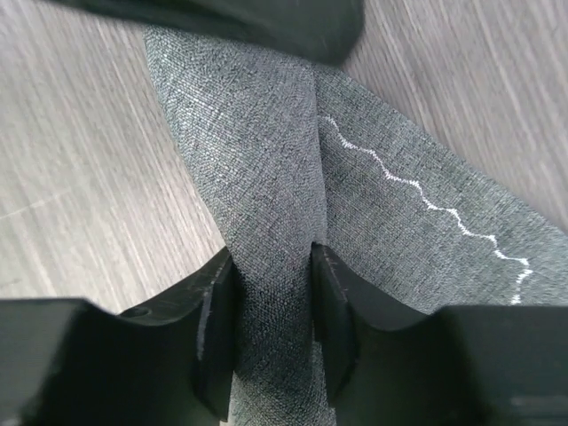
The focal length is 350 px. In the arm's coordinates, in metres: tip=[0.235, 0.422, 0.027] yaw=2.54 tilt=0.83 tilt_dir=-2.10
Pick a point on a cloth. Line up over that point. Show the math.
Cloth: at (298, 159)
Spot straight below the gripper: (278, 254)
Offset right in the picture ≈ 0.009 m
Offset up in the picture ≈ 0.038 m
Picture right, in the arm's axes = (cos(yaw), sin(yaw)) = (cos(2.54), sin(2.54)) = (-0.824, 0.566)
Picture up, in the arm's axes = (-sin(yaw), cos(yaw)) = (-0.566, -0.824)
Move = offset right × picture right + offset up × picture up = 0.009 × (-0.824, 0.566) + 0.038 × (-0.566, -0.824) = (-0.029, -0.026) m
Target = tip + move = (0.235, 0.422) + (-0.029, -0.026) = (0.206, 0.396) m
Distance to move = √((-0.029)² + (-0.026)²) = 0.039 m
Already lined up (within 0.02 m)? 0.039 ≥ 0.02, so no
